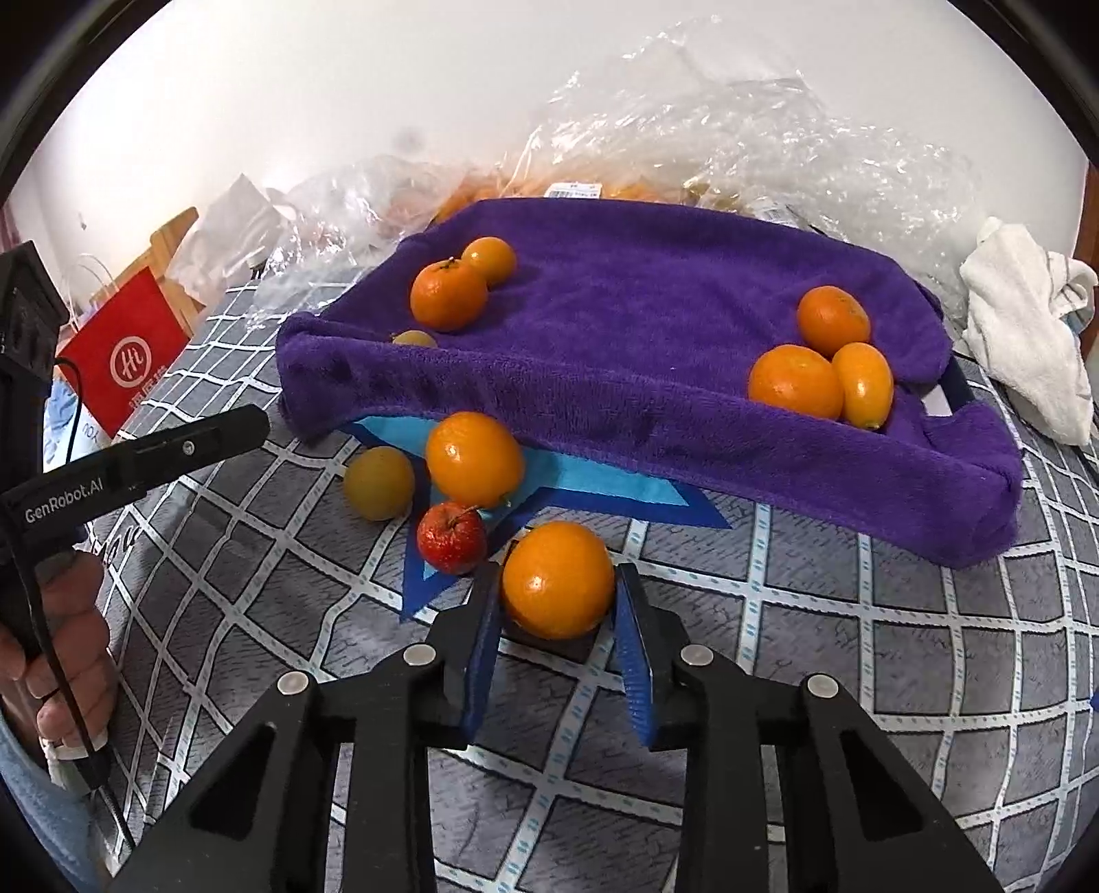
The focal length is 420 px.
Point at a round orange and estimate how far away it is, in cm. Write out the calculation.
Location: (558, 575)
Endpoints: (558, 521), (558, 639)
Apparent size = 639 - 521 = 118 px
Physical size ≈ 3.1 cm
Depth = focal length * physical size / apparent size = 420 * 3.1 / 118 = 11.0 cm
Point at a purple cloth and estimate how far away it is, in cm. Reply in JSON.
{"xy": [619, 345], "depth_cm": 19.7}
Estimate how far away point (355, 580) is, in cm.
13.4
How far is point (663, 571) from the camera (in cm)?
12.9
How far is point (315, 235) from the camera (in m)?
0.31
